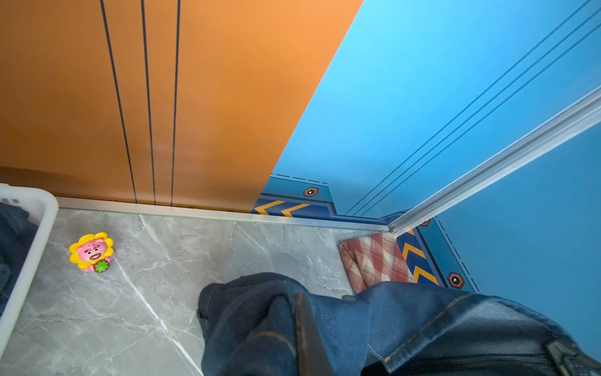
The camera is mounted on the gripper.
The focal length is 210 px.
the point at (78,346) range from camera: 32.8 centimeters.
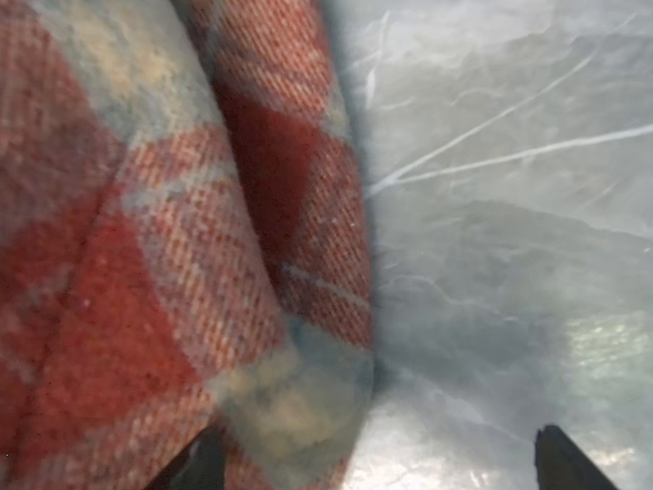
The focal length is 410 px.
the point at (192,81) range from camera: 10.3 centimeters.
